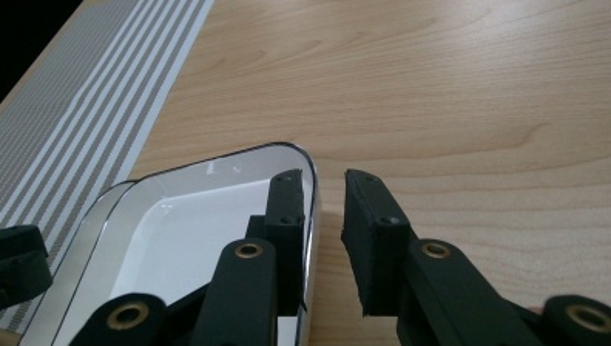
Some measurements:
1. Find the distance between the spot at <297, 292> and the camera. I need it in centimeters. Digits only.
7.8
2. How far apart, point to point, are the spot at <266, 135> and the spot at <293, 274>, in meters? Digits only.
0.164
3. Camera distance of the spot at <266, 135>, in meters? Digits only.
0.231
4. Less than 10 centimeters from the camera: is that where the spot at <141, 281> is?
No
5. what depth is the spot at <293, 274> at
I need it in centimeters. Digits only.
7.7
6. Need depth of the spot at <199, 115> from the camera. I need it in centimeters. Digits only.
27.0
